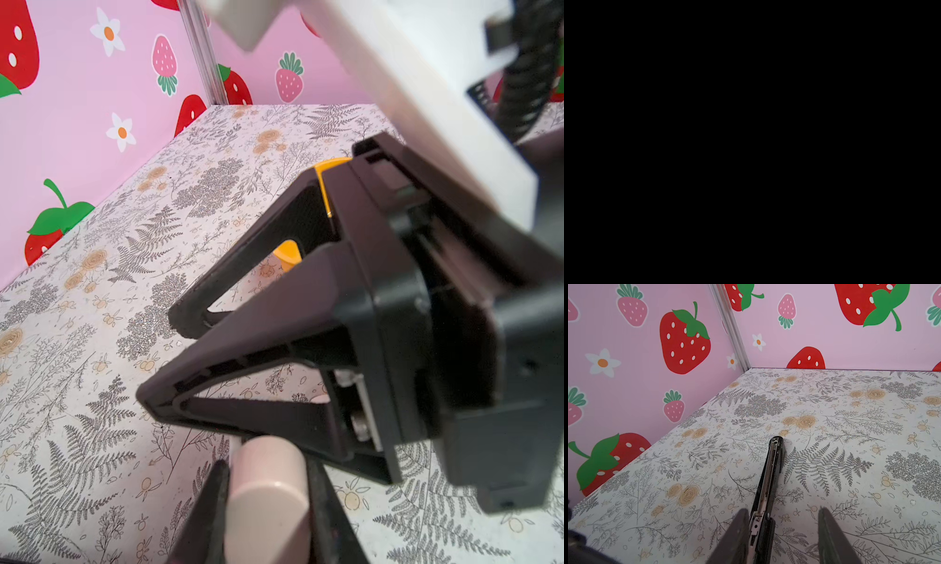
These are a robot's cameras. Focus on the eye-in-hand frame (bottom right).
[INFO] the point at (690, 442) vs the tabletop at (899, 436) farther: point at (690, 442)
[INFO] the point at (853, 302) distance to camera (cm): 45
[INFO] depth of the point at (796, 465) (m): 0.34
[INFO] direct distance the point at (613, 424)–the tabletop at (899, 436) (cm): 66
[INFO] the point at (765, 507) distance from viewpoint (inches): 11
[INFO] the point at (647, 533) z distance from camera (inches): 14
